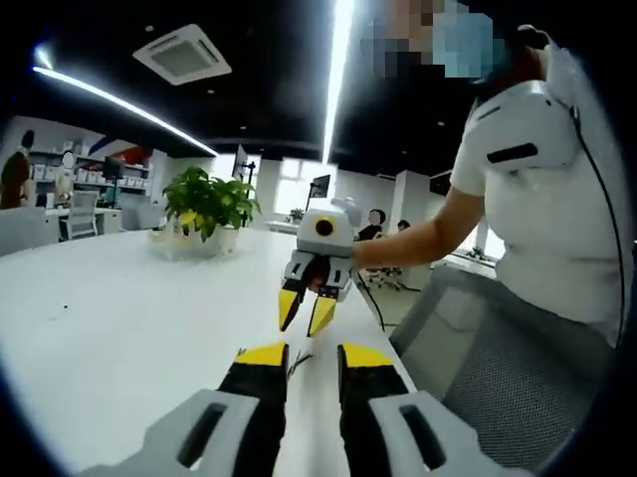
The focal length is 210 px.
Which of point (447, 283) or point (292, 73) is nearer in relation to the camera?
point (447, 283)

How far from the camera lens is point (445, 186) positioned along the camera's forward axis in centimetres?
494.0

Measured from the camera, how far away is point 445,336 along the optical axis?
0.837ft

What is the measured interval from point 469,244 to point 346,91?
4.95m

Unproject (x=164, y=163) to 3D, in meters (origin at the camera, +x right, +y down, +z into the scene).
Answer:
(-4.954, -2.753, 5.153)

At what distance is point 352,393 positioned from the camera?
0.06 metres

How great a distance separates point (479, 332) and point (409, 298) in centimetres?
320.1

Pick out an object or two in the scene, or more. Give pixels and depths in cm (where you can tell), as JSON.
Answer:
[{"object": "potted plant", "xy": [207, 205], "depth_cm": 62.7}, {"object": "grey mesh chair", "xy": [498, 368]}]

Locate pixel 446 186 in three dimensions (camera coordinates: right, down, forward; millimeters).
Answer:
(3692, -1723, 4909)

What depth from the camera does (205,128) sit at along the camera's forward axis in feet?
12.59

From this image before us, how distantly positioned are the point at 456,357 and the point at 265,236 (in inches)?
57.92

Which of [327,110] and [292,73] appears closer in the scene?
[292,73]

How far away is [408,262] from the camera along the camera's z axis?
0.39 meters

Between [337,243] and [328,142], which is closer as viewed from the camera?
[337,243]

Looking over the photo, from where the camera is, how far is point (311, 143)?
4.45m

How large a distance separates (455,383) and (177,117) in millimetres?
5291

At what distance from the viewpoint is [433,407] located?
0.04 meters

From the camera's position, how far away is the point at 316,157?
534.6 cm
